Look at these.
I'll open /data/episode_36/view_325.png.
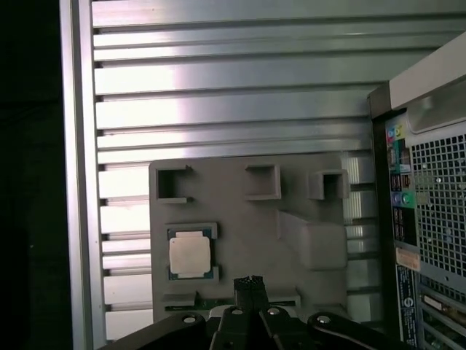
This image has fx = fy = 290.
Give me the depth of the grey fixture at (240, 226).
12.8in

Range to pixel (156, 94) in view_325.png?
13.1in

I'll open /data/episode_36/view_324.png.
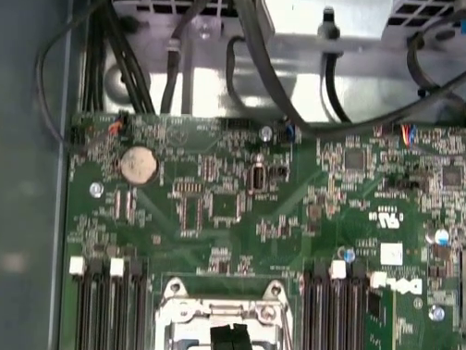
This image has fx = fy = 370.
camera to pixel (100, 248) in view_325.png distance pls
12.9in

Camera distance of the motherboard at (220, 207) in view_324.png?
8.1in

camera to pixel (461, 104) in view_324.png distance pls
8.7in

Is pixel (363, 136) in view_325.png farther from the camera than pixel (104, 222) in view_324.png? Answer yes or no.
yes

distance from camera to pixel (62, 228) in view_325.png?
45.4in

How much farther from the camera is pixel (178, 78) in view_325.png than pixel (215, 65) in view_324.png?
4.2in

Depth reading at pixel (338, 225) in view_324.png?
8.3in

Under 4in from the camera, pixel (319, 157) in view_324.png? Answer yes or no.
no

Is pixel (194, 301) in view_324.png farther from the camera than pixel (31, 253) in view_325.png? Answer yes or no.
no

